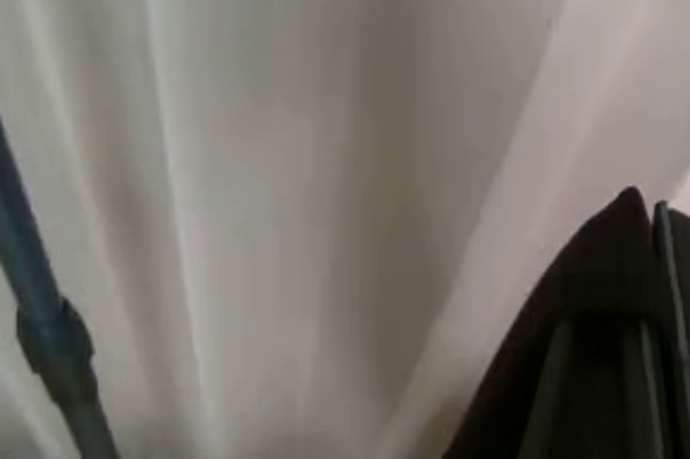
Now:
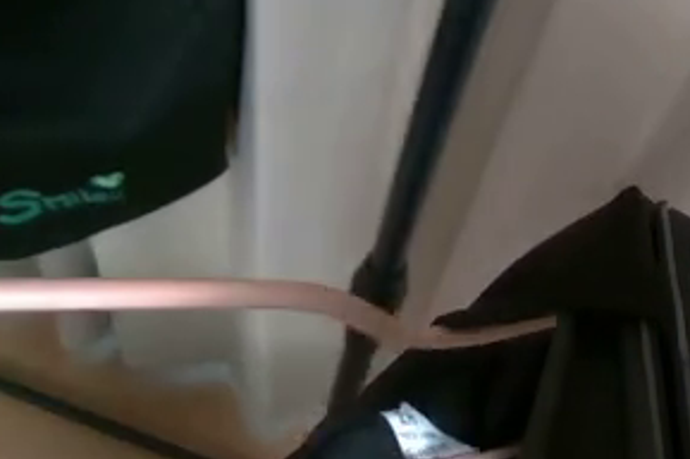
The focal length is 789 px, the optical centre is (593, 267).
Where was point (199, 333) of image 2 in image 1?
out of view
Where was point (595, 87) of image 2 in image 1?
[260, 63]
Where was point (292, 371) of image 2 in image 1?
hidden
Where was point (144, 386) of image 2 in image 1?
out of view
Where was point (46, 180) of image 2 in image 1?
out of view
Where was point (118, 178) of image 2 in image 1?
out of view
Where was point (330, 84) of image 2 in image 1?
out of view
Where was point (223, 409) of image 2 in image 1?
out of view
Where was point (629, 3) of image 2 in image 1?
out of view
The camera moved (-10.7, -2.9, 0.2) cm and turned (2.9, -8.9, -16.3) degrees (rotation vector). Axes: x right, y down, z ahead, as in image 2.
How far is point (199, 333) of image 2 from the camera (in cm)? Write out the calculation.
Same point in image 1: out of view, so can't triangulate
Depth ≈ 110.8 cm
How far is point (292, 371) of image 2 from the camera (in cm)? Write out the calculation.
Same point in image 1: hidden, so can't triangulate
Depth ≈ 109.1 cm
